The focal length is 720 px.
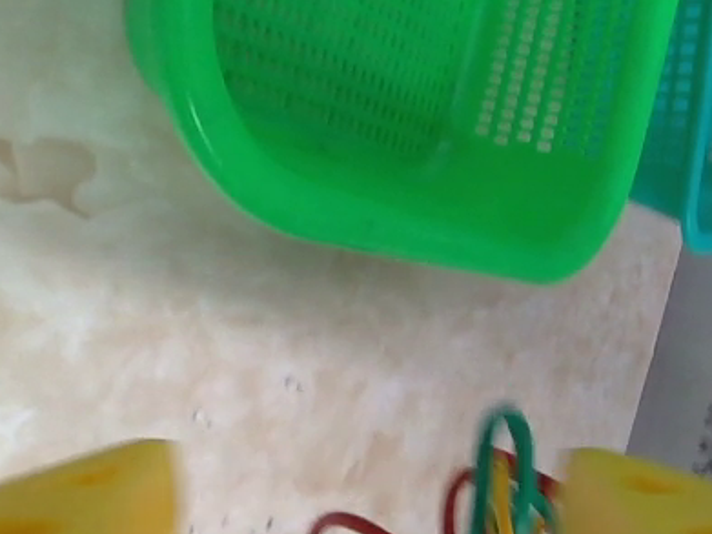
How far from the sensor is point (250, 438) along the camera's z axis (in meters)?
0.344

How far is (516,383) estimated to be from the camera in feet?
1.662

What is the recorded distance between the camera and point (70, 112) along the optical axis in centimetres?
25.2

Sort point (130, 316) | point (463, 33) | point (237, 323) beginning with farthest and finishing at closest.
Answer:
point (463, 33) > point (237, 323) > point (130, 316)

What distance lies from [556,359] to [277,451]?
264mm

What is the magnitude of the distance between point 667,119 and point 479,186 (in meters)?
0.124

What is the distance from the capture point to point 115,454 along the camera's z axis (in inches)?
3.47

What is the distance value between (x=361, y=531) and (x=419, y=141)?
8.56 inches

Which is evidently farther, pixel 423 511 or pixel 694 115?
pixel 423 511

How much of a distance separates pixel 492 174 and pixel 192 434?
0.196m

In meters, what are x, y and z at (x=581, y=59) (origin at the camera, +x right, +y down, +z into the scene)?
(0.115, -0.105, 0.355)

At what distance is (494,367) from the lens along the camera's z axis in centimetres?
48.3

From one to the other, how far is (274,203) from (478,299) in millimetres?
273

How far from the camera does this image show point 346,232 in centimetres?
22.4

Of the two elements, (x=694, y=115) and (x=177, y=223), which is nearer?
(x=177, y=223)

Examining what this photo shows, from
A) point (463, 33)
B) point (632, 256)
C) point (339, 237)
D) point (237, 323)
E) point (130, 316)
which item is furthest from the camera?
point (632, 256)

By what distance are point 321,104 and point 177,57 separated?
0.518ft

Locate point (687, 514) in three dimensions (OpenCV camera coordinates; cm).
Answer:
(3.4, 2.5, 7.3)

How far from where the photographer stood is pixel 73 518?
0.239ft

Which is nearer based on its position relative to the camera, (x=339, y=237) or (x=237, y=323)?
(x=339, y=237)

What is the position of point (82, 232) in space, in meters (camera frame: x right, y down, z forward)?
(-0.101, -0.013, 0.265)

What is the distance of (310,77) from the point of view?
12.52 inches

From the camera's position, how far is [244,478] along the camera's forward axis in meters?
0.346
